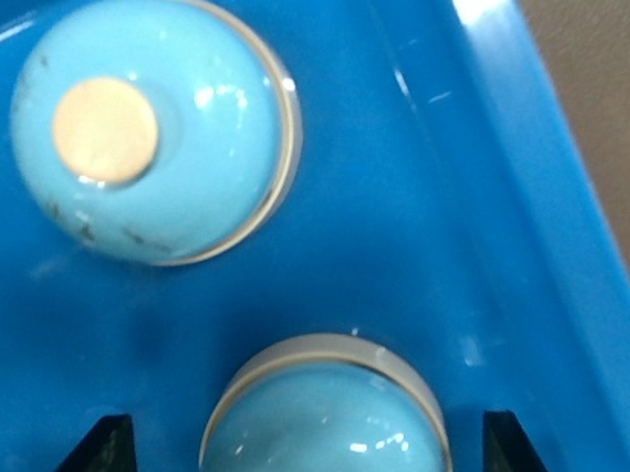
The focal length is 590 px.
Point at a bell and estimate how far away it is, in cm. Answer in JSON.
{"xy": [324, 460], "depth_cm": 12.4}
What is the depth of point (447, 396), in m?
0.155
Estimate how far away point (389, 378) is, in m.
0.139
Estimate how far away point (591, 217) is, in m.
0.118
